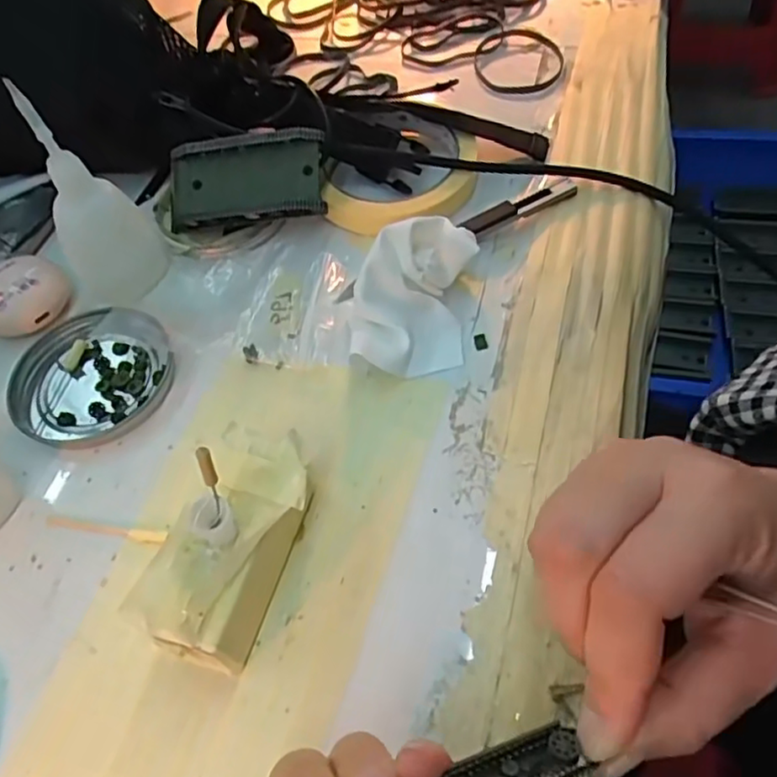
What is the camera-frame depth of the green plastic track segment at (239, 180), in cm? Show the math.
Opposite edges: (170, 187), (321, 168)
True size across the view ~ 8.3 cm
Apparent size = sqrt((321 - 170)**2 + (187 - 168)**2) = 152 px
Focal length ~ 640 px
Depth = focal length * true size / apparent size = 640 * 8.3 / 152 = 34.9 cm
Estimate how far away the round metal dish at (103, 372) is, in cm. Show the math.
Opposite edges: (9, 376), (174, 375)
True size across the view ~ 8.2 cm
Apparent size = sqrt((174 - 9)**2 + (376 - 375)**2) = 165 px
Depth = focal length * true size / apparent size = 640 * 8.2 / 165 = 31.8 cm
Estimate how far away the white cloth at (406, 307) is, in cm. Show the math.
Opposite edges: (414, 217), (414, 377)
True size across the view ~ 7.7 cm
Apparent size = 377 - 217 = 160 px
Depth = focal length * true size / apparent size = 640 * 7.7 / 160 = 30.8 cm
